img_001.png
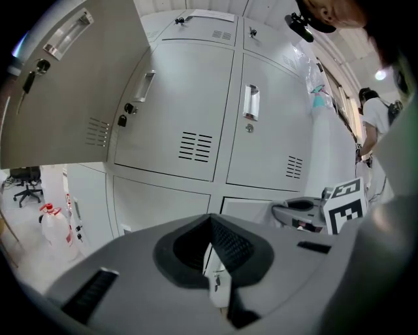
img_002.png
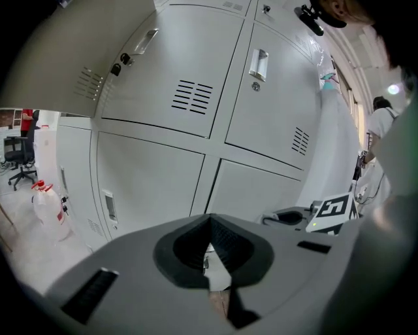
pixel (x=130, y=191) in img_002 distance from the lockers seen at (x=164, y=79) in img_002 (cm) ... 24.7
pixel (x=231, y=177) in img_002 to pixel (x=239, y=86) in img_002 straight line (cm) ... 18.7
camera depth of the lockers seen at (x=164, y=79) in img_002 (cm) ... 14.5
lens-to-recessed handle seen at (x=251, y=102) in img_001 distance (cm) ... 21.7
